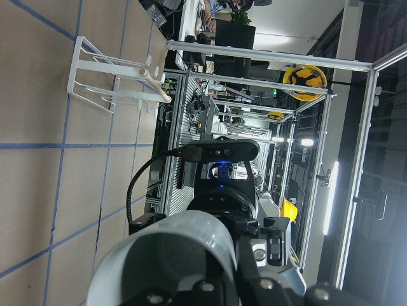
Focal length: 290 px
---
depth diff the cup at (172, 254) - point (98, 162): -65.7 cm
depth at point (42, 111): 58.3 cm
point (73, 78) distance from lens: 66.1 cm
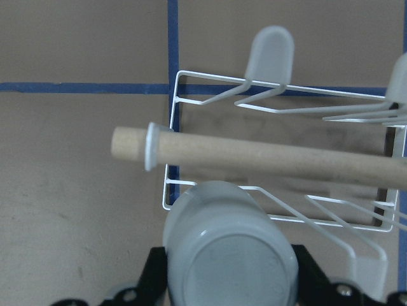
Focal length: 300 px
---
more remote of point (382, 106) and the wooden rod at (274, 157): Point (382, 106)
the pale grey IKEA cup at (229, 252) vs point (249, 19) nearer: The pale grey IKEA cup at (229, 252)
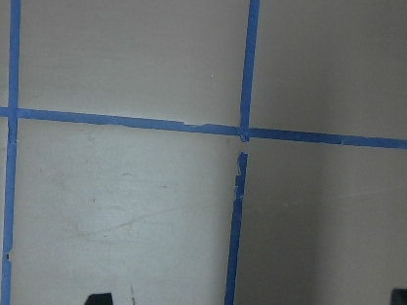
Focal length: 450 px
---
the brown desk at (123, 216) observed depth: 48.3 cm
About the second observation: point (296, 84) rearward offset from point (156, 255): 15.0 cm
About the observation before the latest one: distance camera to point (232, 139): 12.2 cm
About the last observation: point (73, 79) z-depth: 46.4 cm
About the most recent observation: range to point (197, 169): 47.4 cm
